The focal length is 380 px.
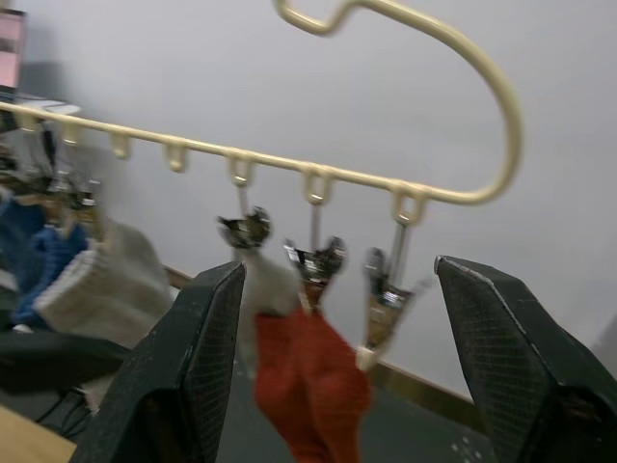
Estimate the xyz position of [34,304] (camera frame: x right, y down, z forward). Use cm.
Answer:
(-16.5, 4.4, 22.2)

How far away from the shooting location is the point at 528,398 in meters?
0.065

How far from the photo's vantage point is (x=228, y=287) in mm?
87

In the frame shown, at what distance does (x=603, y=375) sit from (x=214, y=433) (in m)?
0.069

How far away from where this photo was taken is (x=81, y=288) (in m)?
0.232

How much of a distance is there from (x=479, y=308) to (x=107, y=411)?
7.4 cm

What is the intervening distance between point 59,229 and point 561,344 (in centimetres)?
28.3

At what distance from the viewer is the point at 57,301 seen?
0.224 metres

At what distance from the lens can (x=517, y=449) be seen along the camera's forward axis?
6.8 cm

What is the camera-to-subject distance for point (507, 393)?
7.1cm

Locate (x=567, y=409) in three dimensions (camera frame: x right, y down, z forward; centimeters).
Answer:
(4.1, 2.9, 6.0)

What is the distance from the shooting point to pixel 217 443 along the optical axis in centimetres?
7.3

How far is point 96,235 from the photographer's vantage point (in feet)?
0.795
